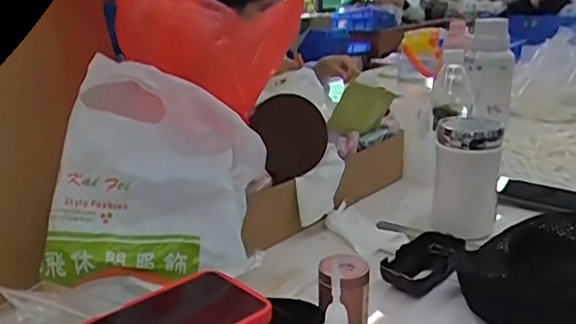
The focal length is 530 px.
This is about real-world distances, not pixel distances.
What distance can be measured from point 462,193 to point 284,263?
0.769 ft

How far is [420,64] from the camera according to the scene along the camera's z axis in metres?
1.402

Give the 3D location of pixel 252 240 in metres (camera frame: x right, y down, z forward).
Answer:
(-0.042, 0.093, 0.633)

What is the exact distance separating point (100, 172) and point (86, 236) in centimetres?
6.1

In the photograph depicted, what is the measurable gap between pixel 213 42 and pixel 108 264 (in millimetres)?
238

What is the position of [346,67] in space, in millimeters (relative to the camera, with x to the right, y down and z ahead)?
(175, -283, 1609)

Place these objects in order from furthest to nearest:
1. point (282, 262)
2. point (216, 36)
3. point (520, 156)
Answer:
point (520, 156)
point (282, 262)
point (216, 36)

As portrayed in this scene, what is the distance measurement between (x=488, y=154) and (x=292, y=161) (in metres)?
0.229

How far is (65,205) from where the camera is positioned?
1.630 feet

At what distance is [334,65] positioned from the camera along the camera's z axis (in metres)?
1.729

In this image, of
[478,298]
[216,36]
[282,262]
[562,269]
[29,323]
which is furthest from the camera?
[282,262]

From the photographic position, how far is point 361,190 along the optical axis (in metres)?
0.970

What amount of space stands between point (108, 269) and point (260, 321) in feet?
0.618

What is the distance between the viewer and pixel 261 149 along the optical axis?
0.571m

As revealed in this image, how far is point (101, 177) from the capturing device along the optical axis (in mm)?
503

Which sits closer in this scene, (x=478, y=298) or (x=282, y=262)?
(x=478, y=298)

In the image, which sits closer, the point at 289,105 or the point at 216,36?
the point at 216,36

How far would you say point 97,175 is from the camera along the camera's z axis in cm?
50.3

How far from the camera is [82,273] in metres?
0.488

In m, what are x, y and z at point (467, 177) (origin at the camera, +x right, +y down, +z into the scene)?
(0.214, 0.018, 0.636)

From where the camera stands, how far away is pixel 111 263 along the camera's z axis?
1.611ft

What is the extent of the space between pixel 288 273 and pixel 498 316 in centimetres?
22.2

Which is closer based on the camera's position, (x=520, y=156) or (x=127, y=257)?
(x=127, y=257)
